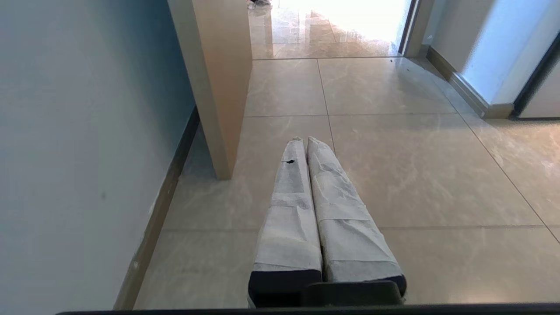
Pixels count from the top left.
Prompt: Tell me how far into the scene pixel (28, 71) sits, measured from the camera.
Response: 43.7 cm

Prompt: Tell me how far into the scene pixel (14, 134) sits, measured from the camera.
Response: 41.3 cm

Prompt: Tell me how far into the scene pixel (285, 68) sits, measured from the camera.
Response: 165.6 cm

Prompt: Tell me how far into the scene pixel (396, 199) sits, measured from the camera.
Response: 94.4 cm

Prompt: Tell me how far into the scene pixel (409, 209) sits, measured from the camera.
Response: 91.3 cm

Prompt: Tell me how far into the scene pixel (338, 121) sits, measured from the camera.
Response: 126.8 cm

